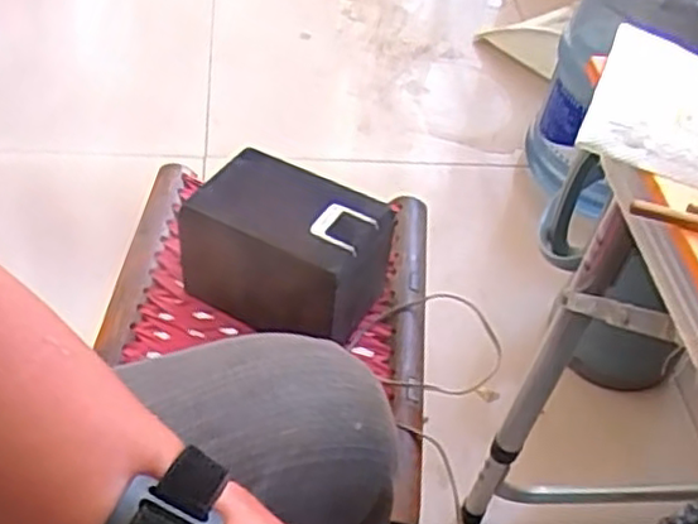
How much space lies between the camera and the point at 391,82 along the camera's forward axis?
4.436ft

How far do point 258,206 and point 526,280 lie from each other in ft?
1.963

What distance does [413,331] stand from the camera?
2.119 ft

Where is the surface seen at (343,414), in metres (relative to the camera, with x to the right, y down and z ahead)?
(-0.003, 0.076, 0.404)

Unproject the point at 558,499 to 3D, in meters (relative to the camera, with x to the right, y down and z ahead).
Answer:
(0.211, 0.240, 0.830)

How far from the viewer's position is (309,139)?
1.387m

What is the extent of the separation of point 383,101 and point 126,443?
1.076 m

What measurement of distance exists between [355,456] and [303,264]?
0.676 ft

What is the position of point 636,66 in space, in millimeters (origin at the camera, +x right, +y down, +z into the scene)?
(159, -108, 458)

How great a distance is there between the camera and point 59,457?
10.72 inches

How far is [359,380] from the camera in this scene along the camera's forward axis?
42.6 cm

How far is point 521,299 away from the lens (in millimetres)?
1130

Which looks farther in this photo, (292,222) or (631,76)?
(292,222)

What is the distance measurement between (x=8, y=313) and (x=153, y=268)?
15.31 inches

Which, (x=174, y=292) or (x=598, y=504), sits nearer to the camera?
(x=174, y=292)

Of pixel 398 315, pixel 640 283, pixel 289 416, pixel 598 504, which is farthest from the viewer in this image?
pixel 598 504

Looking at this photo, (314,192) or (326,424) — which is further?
(314,192)

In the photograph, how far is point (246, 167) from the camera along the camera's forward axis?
64.2 centimetres

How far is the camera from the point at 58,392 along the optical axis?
0.282 meters

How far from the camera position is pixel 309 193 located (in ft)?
2.028

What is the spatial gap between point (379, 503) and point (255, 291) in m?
0.245

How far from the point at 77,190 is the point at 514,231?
0.643 metres

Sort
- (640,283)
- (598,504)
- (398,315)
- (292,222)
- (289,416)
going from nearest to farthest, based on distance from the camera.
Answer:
(289,416)
(640,283)
(292,222)
(398,315)
(598,504)
